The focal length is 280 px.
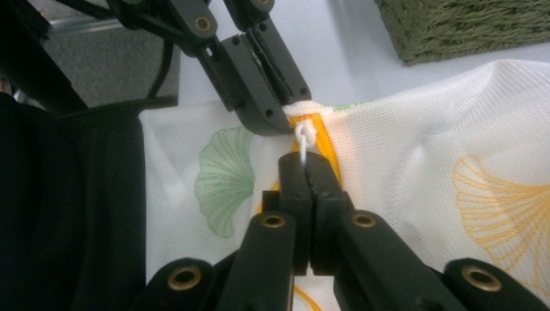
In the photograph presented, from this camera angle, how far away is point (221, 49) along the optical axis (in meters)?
0.09

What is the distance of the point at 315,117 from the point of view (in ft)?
0.32

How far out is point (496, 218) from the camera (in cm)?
9.4

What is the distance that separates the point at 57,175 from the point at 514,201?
0.31 meters

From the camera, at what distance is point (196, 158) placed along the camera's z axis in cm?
16.0

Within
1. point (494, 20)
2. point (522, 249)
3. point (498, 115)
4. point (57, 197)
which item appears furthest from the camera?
point (57, 197)

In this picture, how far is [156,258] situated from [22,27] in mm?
272

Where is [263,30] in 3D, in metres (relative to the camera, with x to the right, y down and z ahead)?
(-0.004, -0.049, 0.108)

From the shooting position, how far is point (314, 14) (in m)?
0.23

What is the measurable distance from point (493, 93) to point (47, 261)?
296mm

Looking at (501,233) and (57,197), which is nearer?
(501,233)

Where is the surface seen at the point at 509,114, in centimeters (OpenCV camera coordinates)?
(8.8, -1.6, 10.5)

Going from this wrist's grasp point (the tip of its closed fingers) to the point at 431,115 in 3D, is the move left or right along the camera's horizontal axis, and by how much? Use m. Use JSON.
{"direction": "right", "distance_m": 0.052}

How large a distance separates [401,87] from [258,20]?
0.411 ft

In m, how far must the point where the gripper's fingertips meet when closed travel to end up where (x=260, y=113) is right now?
0.03

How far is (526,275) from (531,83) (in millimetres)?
72

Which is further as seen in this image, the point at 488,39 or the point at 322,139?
the point at 488,39

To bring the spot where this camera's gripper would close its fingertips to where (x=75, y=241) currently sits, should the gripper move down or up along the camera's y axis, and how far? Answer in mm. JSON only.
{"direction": "down", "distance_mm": 63}

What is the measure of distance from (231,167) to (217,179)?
0.034 ft

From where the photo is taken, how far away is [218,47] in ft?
0.29

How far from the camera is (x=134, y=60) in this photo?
3.202ft

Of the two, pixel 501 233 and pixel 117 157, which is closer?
pixel 501 233

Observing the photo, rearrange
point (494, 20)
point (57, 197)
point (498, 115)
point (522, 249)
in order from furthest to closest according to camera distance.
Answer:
point (57, 197)
point (494, 20)
point (498, 115)
point (522, 249)

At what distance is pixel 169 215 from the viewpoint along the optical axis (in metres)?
0.16

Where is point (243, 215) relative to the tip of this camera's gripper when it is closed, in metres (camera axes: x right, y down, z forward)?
(-0.026, 0.025, 0.043)

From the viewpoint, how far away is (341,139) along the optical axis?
0.10 metres

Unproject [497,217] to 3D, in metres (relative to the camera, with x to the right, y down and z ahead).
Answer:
(0.075, 0.020, 0.094)
